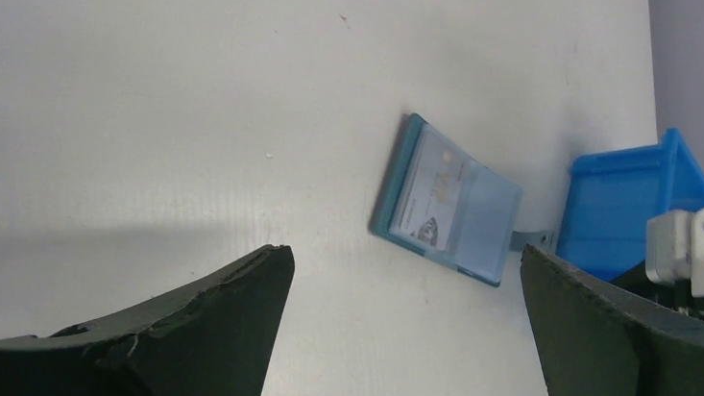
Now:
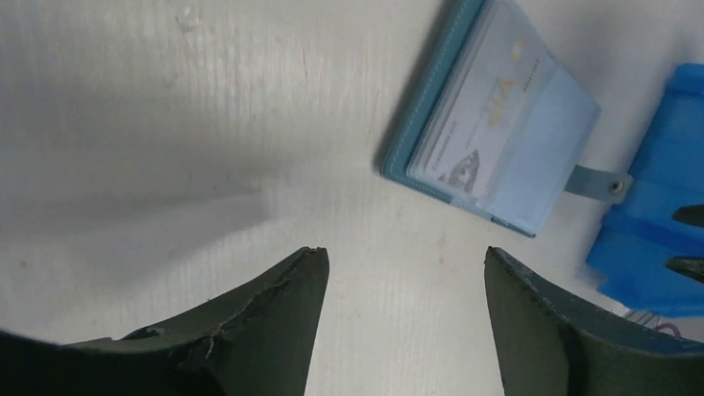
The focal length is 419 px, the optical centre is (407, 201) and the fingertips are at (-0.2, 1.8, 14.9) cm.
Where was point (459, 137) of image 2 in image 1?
[419, 209]
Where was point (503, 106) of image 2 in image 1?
[446, 189]
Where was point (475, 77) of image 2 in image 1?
[422, 173]
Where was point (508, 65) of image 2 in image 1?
[443, 166]
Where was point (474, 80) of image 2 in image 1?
[422, 175]
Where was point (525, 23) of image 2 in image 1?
[449, 142]
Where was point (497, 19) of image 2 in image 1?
[429, 141]
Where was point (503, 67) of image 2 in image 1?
[440, 167]
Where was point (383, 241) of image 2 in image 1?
[381, 281]
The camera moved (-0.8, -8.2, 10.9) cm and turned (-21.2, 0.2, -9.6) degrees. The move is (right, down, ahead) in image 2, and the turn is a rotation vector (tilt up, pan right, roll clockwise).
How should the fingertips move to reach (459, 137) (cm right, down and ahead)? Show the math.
Same point in image 1: (419, 209)
Lens distortion: small
Corrected for the turn = (419, 209) rotated by (21.2, -0.2, 9.6) degrees = (430, 50)
Disparity in y = 50 - 137 = -87 px
Pixels from centre = 50 - 201 = -151 px
Depth = (focal length * move down - pixels from centre * move ahead) / disparity = (419 * (-8.2) - (-151) * 10.9) / (-87) = (-3435.8 - (-1645.9)) / (-87) = -1789.9 / (-87) = 20.6 cm
Right of the camera = (x - centre x) * depth / focal length = (459 - 407) * 20.6 / 419 = 2.6 cm
Down from the camera = (y - centre y) * depth / focal length = (137 - 201) * 20.6 / 419 = -3.1 cm
Offset = (right, down, depth) - fingertips = (2.6, -3.1, 20.6) - (-0.2, 1.8, 14.9) = (2.8, -4.9, 5.7) cm
Is that point where the fingertips would close? no
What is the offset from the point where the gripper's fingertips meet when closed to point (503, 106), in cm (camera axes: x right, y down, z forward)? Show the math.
Same point in image 1: (446, 189)
Lens distortion: small
Corrected for the turn = (446, 189) rotated by (21.2, -0.2, 9.6) degrees = (463, 33)
Disparity in y = 33 - 106 = -73 px
Pixels from centre = 33 - 201 = -168 px
Depth = (focal length * move down - pixels from centre * move ahead) / disparity = (419 * (-8.2) - (-168) * 10.9) / (-73) = (-3435.8 - (-1831.2)) / (-73) = -1604.6 / (-73) = 22.0 cm
Right of the camera = (x - centre x) * depth / focal length = (503 - 407) * 22.0 / 419 = 5.0 cm
Down from the camera = (y - centre y) * depth / focal length = (106 - 201) * 22.0 / 419 = -5.0 cm
Offset = (right, down, depth) - fingertips = (5.0, -5.0, 22.0) - (-0.2, 1.8, 14.9) = (5.2, -6.8, 7.1) cm
Is that point where the fingertips would close? no
